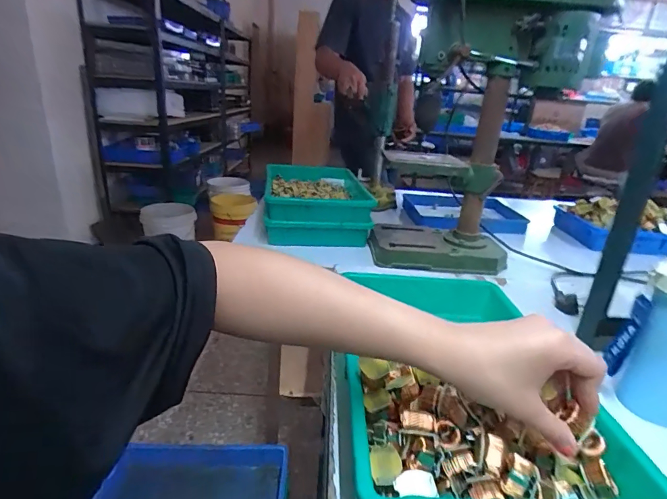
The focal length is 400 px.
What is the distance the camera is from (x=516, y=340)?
0.928ft

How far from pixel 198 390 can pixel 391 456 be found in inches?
51.49

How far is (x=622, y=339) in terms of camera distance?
18.09 inches

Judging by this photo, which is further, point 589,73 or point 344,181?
point 344,181

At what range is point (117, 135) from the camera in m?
2.42

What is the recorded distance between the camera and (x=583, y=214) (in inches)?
43.75

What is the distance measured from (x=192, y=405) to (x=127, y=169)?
1716 millimetres

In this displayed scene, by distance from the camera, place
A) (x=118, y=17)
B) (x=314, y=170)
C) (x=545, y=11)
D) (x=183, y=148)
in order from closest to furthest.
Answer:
(x=545, y=11)
(x=314, y=170)
(x=118, y=17)
(x=183, y=148)

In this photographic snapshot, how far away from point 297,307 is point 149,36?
7.594 ft

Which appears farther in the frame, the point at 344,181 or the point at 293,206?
the point at 344,181

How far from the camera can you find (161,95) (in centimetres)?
225.3

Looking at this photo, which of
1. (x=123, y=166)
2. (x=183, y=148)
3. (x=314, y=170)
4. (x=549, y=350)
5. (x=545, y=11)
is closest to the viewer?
(x=549, y=350)

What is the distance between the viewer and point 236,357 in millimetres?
1691

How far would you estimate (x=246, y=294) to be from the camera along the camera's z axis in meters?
0.31

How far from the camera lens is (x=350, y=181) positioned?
3.965ft

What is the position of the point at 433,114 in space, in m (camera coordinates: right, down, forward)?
(0.207, -0.280, 0.819)

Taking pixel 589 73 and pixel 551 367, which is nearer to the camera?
pixel 551 367

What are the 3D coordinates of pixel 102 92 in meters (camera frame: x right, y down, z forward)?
(-1.288, -0.874, 2.209)

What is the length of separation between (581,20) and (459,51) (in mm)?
244

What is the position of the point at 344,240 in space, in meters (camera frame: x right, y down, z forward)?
(0.026, -0.021, 0.916)

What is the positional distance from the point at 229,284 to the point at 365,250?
2.089 feet

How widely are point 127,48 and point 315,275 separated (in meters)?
2.48

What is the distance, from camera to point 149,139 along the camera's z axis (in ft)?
7.94
